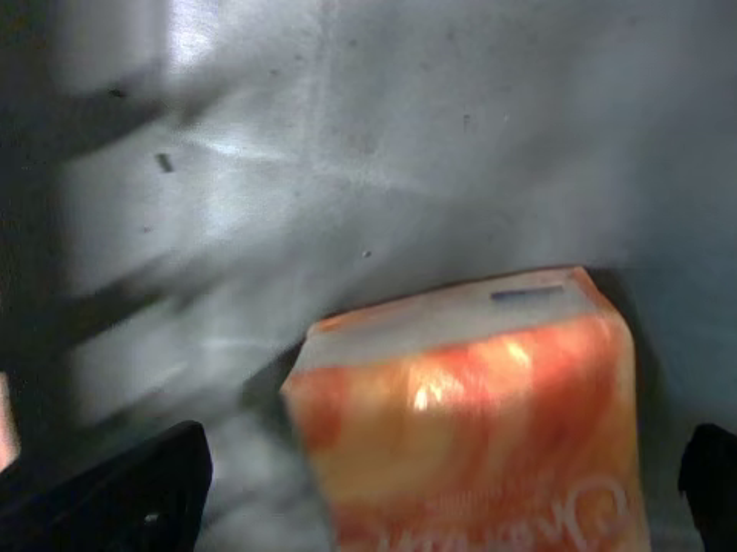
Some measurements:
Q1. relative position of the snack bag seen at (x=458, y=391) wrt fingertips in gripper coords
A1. right: 0.003 m, up: 0.023 m and back: 0.010 m

